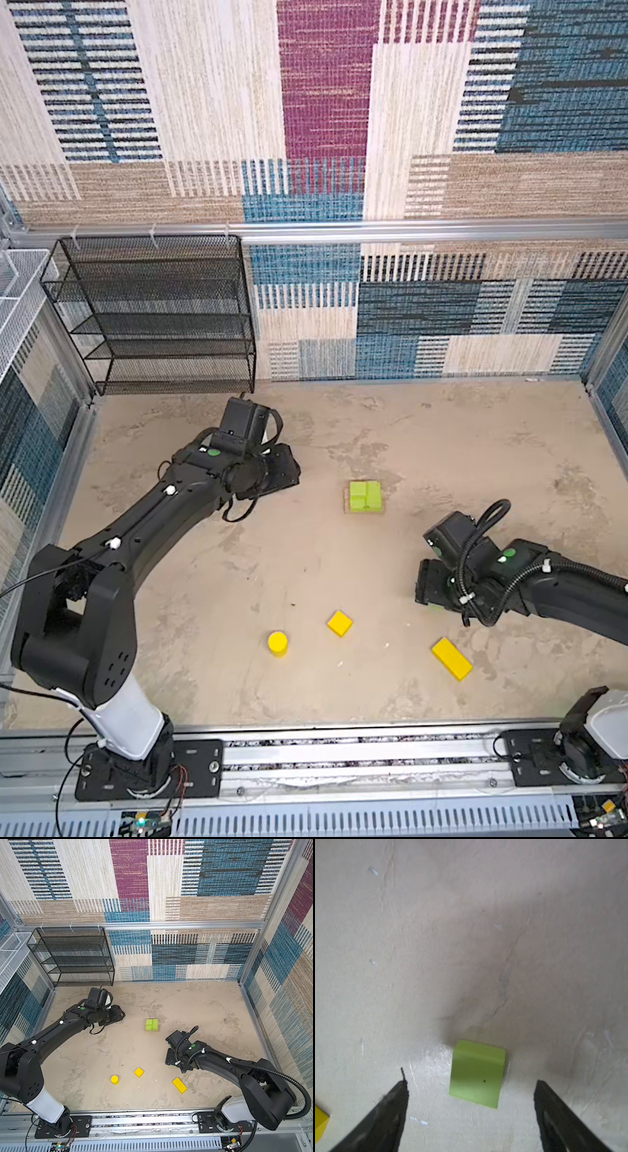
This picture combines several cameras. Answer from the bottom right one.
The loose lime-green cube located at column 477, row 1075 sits 1 cm from the gripper's fingertips.
